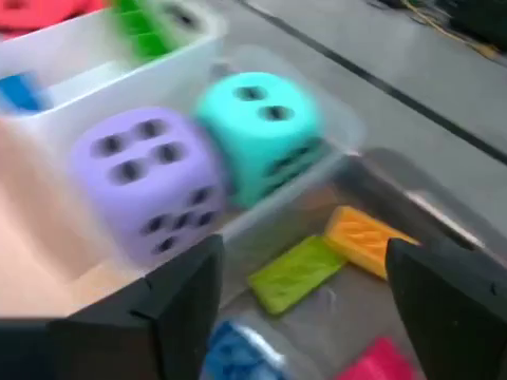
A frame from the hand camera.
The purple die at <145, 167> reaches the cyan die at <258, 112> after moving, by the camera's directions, 0.067 meters right, 0.042 meters up and 0.036 meters forward.
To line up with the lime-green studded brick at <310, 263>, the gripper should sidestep right.
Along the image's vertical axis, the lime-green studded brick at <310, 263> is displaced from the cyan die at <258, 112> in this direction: down.
